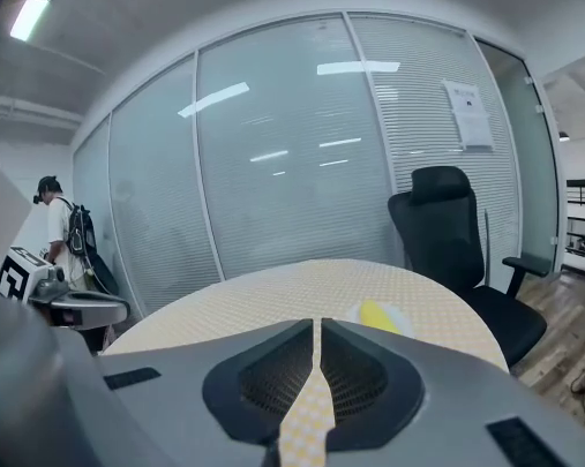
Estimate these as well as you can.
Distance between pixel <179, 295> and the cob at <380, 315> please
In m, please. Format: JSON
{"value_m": 1.406}
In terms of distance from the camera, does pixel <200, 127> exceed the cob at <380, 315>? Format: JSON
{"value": true}
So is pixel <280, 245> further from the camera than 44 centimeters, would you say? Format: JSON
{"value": true}
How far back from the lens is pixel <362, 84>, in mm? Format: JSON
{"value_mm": 776}
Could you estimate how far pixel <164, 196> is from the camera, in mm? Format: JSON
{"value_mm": 1091}
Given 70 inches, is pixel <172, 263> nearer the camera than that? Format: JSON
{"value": true}
